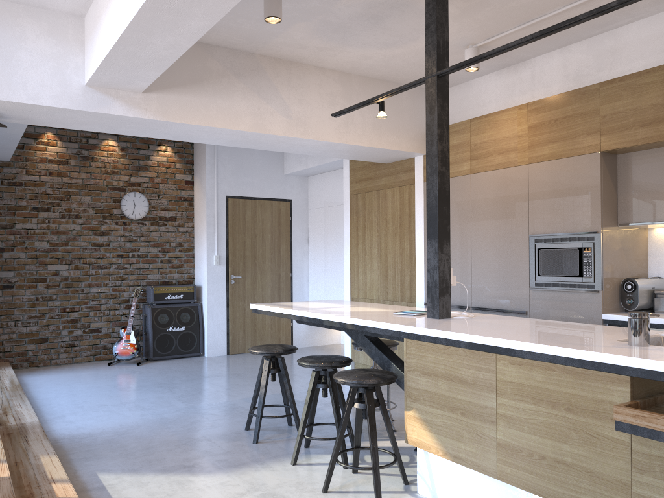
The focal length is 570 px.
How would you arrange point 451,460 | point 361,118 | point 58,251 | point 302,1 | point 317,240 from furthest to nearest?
1. point 317,240
2. point 58,251
3. point 361,118
4. point 302,1
5. point 451,460

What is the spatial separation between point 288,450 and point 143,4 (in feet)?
9.01

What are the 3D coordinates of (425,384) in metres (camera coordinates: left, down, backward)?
(-0.47, 0.64, -2.90)

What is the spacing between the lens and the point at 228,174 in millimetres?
7695

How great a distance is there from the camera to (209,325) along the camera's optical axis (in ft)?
24.7

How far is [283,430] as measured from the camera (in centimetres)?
425

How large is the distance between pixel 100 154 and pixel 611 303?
6062mm

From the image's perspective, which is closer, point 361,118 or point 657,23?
point 657,23

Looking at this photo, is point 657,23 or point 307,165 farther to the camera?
point 307,165

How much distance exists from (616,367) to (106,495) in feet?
8.56

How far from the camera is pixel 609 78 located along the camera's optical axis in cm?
408

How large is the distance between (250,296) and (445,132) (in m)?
4.98

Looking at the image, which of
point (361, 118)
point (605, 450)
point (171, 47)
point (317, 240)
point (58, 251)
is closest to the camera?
point (605, 450)

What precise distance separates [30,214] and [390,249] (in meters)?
4.30

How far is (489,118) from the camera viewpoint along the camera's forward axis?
4806 mm

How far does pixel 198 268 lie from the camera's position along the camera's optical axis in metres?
7.77

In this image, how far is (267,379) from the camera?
4053 mm

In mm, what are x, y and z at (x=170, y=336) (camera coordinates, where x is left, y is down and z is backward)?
(2060, 1010, -7349)

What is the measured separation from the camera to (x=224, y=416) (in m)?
4.63

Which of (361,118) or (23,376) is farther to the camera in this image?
(23,376)

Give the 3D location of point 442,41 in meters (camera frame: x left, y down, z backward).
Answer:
(-0.64, -1.26, -3.35)

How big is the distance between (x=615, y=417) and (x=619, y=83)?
275 centimetres

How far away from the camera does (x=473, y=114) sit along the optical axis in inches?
203
